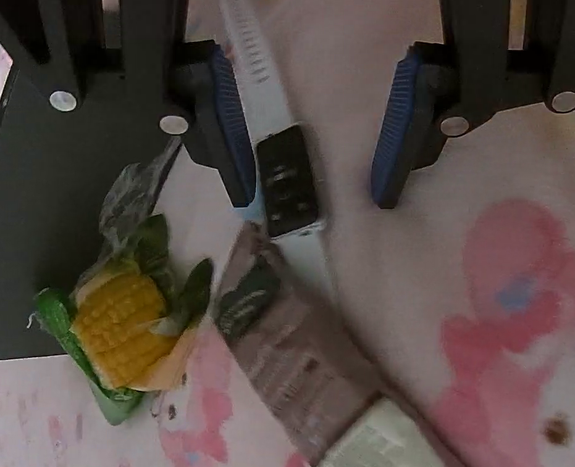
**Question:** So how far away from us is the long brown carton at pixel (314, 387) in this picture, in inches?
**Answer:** 3.9

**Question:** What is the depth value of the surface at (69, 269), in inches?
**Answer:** 8.3

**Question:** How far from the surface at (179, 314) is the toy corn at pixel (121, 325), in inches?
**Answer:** 1.1

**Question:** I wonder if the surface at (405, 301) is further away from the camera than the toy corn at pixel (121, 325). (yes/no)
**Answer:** no

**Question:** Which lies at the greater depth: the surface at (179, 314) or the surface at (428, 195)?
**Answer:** surface at (179, 314)

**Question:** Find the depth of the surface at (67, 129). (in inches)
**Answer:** 6.4

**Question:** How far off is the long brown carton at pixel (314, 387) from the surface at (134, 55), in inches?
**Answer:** 3.7

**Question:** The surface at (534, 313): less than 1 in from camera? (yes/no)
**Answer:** no

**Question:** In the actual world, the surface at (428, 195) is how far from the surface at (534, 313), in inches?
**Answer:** 1.7

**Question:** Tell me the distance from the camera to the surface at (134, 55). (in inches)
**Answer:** 2.4

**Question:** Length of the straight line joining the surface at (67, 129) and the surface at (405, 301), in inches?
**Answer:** 6.8

